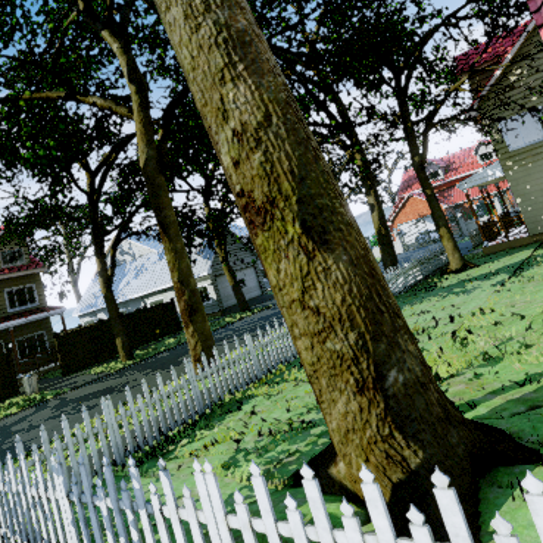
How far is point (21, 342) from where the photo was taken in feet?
89.5

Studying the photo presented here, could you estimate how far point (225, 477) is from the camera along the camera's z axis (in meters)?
6.43

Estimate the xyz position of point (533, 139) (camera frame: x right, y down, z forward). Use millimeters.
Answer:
(11101, -5867, 21349)

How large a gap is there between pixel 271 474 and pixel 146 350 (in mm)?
19804

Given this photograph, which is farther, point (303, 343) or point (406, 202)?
point (406, 202)

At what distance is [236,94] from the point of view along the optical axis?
4.60 meters

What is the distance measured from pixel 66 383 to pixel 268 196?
20024mm

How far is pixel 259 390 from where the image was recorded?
396 inches

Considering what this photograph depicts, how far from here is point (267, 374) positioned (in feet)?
37.9

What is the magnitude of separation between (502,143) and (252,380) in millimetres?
15864

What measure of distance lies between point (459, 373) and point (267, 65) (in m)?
5.47

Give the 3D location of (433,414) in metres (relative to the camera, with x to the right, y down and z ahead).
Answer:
(1.39, 1.21, 4.66)

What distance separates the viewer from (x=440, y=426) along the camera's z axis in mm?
4672

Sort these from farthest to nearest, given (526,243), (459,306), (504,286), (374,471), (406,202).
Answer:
(406,202) > (526,243) > (504,286) > (459,306) > (374,471)

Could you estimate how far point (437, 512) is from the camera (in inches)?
162

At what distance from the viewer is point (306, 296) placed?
4631 mm

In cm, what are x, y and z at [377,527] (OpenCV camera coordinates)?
(58, 145, 312)

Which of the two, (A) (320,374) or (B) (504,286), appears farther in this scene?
(B) (504,286)

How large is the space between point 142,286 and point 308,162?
1413 inches

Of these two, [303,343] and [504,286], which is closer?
[303,343]

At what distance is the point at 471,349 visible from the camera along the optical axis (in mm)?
9099

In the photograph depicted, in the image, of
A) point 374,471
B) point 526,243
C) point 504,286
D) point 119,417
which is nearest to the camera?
point 374,471

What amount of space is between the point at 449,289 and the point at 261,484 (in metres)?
13.9
